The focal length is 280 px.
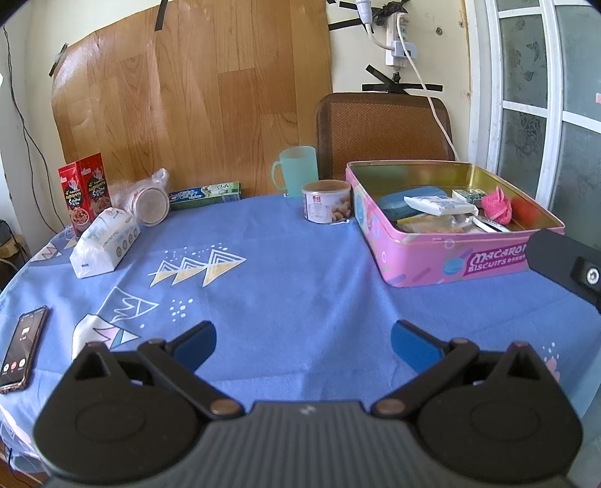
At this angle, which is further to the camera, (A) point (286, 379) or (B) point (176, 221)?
(B) point (176, 221)

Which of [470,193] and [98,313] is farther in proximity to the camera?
[470,193]

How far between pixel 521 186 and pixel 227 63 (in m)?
0.78

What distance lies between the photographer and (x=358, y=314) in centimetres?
27.0

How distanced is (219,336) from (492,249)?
1.046 ft

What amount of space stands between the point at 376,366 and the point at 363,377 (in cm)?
1.6

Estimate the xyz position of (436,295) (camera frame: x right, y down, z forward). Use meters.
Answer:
(0.146, 0.045, 0.286)

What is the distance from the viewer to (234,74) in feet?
1.71

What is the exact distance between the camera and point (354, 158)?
62.7 cm

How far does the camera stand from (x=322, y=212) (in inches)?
17.58

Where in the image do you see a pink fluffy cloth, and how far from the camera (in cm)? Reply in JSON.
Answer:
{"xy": [497, 203], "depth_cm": 38.6}

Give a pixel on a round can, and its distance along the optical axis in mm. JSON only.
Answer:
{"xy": [326, 206], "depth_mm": 440}

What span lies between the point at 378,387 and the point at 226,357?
137mm

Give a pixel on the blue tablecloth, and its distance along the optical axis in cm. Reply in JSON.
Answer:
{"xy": [293, 285], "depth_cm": 31.8}

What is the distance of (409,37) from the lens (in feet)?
1.65

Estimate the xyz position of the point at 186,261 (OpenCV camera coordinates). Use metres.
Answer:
(-0.176, 0.009, 0.378)

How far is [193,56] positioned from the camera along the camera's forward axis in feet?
1.57

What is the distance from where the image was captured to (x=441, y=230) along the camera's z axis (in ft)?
1.11

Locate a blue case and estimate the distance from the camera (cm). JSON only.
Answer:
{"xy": [394, 207], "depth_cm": 41.7}

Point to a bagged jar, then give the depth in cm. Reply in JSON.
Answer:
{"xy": [150, 201], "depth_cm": 51.4}

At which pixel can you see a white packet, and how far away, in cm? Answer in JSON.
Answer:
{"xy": [440, 205], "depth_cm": 36.1}

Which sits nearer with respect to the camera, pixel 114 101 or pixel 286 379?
pixel 286 379

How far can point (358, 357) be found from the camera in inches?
9.00
